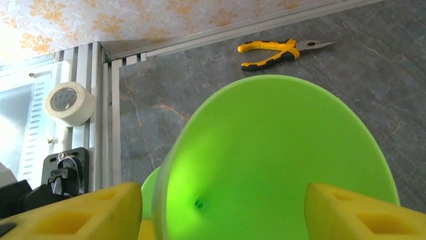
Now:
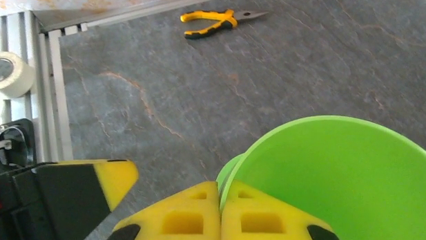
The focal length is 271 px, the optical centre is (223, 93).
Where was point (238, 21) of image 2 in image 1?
[301, 51]
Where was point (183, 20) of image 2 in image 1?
[240, 50]
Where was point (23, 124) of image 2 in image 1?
[80, 153]
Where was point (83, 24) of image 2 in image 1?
[142, 54]
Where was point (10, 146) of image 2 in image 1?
[66, 175]
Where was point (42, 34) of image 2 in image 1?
[106, 64]
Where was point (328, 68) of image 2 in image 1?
[414, 110]
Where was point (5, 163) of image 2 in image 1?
[59, 192]
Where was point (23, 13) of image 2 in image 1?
[91, 44]
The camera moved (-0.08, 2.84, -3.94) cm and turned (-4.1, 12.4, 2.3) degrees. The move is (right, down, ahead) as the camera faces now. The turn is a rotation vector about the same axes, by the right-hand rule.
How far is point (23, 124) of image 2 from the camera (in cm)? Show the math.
In image 1: (80, 153)
Lens distortion: small
Corrected for the turn = (80, 153) rotated by (4.1, -12.4, -2.3) degrees = (0, 148)
Disparity in y = 148 − 124 = 24 px
Pixels from centre = 148 − 93 = 55 px
Depth = (focal length × move down − pixels from centre × move ahead) / disparity = (271 × 2.84 − 55 × (-3.94)) / 24 = (769.64 − (-216.7)) / 24 = 986.34 / 24 = 41.1 cm
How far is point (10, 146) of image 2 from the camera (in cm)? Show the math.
In image 1: (66, 175)
Lens distortion: small
Corrected for the turn = (66, 175) rotated by (4.1, -12.4, -2.3) degrees = (-16, 174)
Disparity in y = 174 − 146 = 28 px
Pixels from centre = 174 − 93 = 81 px
Depth = (focal length × move down − pixels from centre × move ahead) / disparity = (271 × 2.84 − 81 × (-3.94)) / 28 = (769.64 − (-319.14)) / 28 = 1088.78 / 28 = 38.9 cm
